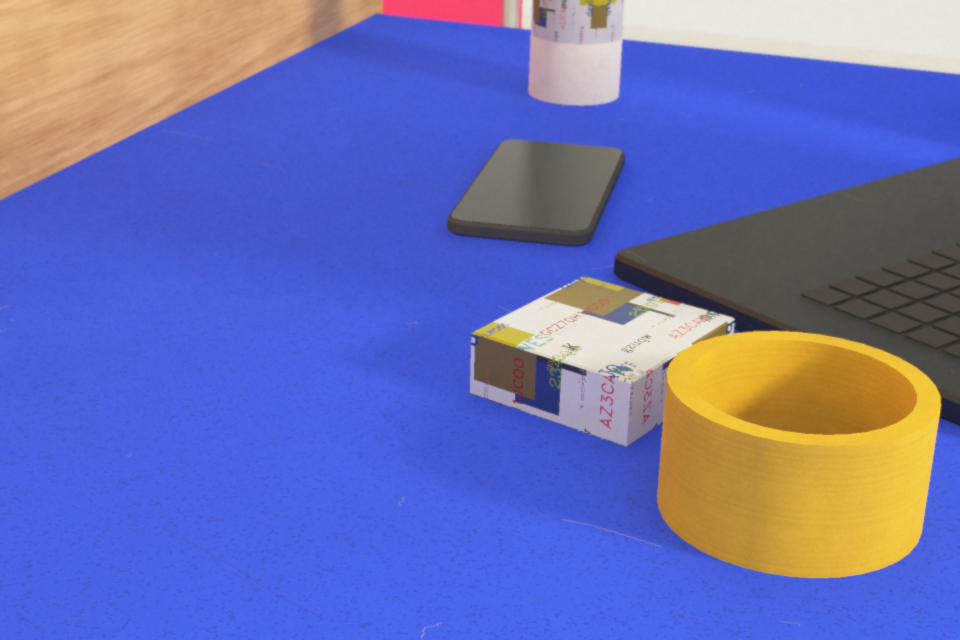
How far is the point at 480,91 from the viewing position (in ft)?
3.550

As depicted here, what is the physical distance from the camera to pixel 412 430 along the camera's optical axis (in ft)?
2.026

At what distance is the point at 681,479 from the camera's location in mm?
543

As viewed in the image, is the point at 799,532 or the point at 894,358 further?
the point at 894,358

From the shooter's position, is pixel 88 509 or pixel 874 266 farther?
pixel 874 266

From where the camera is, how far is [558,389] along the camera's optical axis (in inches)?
24.41

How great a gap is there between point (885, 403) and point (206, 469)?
242 millimetres

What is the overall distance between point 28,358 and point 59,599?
18.8 centimetres

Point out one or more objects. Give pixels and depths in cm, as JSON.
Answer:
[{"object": "phone", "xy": [539, 193], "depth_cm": 86.0}]

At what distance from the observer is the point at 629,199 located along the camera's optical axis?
88.1 cm

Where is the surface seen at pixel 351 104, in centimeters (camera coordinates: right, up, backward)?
(-8.2, 13.8, -104.3)

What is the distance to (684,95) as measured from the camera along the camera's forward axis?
1087 millimetres

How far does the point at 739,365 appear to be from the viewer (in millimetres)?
586

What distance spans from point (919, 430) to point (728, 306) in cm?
20.1

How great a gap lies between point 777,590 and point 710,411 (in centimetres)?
6.1

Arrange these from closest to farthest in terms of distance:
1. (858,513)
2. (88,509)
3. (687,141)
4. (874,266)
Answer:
1. (858,513)
2. (88,509)
3. (874,266)
4. (687,141)

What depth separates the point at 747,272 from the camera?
749 mm

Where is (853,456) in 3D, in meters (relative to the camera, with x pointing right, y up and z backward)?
(0.117, -0.043, -0.511)
